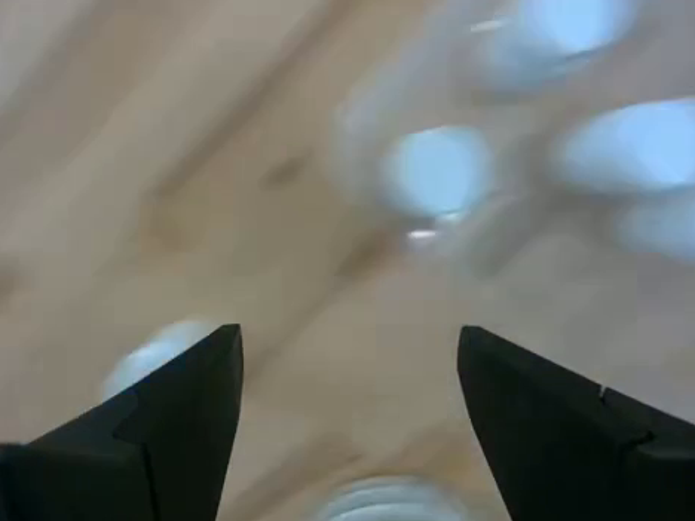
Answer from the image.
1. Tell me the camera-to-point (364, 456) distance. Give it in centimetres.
about 32.7 cm
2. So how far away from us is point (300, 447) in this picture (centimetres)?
about 33.5 cm
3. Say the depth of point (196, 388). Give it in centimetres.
about 7.3 cm
